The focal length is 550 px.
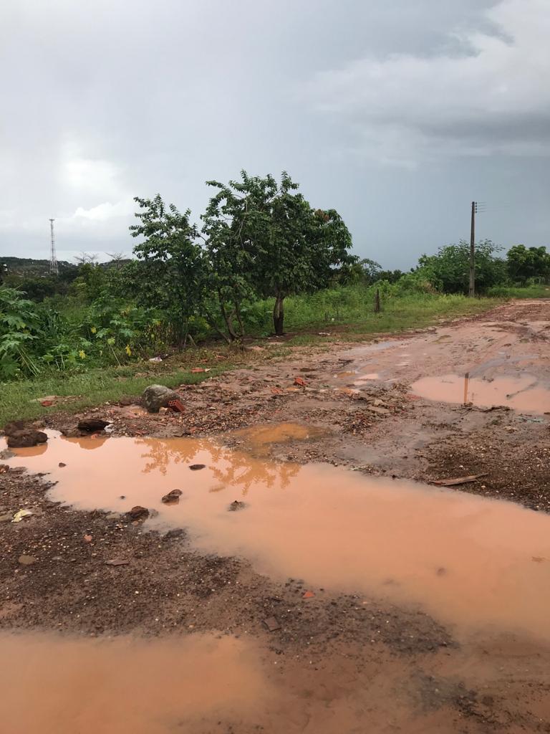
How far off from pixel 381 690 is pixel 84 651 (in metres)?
1.49

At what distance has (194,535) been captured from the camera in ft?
13.2

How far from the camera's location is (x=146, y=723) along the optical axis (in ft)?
7.86

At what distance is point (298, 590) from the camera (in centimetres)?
328

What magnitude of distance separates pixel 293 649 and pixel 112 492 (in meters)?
2.66

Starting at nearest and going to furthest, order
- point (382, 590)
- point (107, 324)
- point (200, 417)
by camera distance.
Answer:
point (382, 590)
point (200, 417)
point (107, 324)

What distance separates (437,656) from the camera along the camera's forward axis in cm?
269

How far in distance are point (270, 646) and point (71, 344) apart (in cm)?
958

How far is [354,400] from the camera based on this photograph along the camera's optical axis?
7.63m

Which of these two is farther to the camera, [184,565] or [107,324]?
[107,324]

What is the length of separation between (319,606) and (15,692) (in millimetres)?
1573

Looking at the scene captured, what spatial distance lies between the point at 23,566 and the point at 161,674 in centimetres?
148

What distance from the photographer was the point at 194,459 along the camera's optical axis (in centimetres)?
570

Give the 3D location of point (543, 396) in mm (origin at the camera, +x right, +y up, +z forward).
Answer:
(3631, -392, 7492)

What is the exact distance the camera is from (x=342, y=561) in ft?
11.8

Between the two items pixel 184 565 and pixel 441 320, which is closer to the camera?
pixel 184 565

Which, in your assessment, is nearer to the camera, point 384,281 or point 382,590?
point 382,590

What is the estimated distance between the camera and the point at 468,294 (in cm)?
2905

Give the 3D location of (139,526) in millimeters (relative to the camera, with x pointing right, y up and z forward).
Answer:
(-1022, -1200, 4180)

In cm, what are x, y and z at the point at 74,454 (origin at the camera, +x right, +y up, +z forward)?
(-215, -93, 595)

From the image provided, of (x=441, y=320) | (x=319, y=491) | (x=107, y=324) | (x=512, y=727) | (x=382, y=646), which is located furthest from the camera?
(x=441, y=320)

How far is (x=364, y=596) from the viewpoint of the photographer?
126 inches

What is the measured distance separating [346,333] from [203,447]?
375 inches
